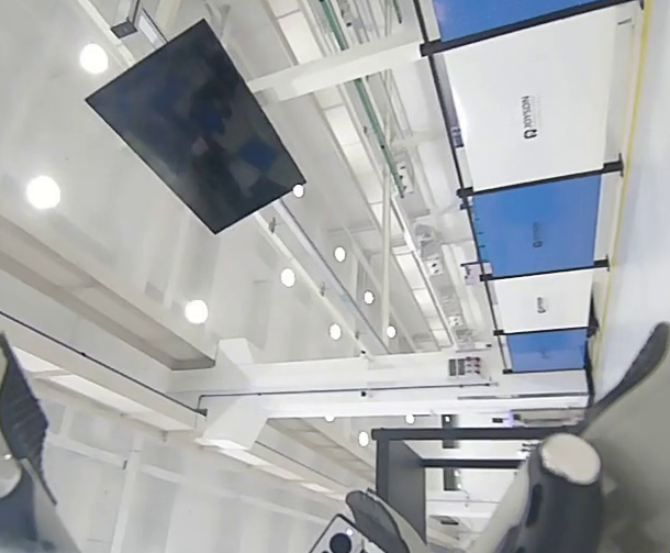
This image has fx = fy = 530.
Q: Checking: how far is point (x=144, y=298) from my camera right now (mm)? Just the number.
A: 4044
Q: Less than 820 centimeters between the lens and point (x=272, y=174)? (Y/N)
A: Y
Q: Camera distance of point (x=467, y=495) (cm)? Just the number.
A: 584.9
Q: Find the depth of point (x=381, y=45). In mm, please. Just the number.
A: 3513
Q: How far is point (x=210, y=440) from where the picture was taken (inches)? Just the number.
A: 182.9
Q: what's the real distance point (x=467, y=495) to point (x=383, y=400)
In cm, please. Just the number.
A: 156.0
